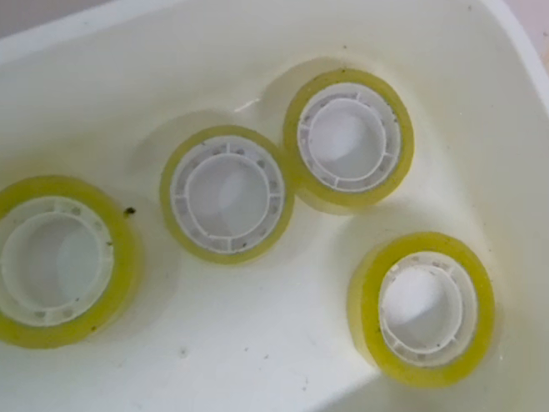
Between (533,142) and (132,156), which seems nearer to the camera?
(533,142)

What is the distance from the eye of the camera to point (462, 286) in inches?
7.51

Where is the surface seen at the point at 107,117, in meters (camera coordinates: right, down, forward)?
(-0.054, -0.028, 0.196)

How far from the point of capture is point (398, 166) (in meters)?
0.19

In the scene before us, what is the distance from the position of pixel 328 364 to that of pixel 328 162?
66 mm

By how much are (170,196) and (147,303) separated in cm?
3.4

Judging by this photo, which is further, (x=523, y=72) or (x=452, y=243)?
(x=452, y=243)

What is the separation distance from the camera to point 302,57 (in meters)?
0.20

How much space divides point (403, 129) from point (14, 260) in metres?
0.13

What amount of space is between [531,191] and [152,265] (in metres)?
0.13

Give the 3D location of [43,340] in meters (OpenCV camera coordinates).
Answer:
(-0.066, 0.036, 0.176)

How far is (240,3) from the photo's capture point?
158mm

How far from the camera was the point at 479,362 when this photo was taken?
0.639 ft

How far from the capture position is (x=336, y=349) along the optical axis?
0.19m

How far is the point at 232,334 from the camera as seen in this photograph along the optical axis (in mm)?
192

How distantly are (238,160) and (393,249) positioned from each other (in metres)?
0.06

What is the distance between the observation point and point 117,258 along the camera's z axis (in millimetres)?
181

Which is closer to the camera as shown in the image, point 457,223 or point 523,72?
point 523,72

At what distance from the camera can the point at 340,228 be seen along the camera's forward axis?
7.81 inches

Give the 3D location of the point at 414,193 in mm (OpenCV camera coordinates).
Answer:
(52, -4, 201)

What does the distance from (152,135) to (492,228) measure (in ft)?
0.41
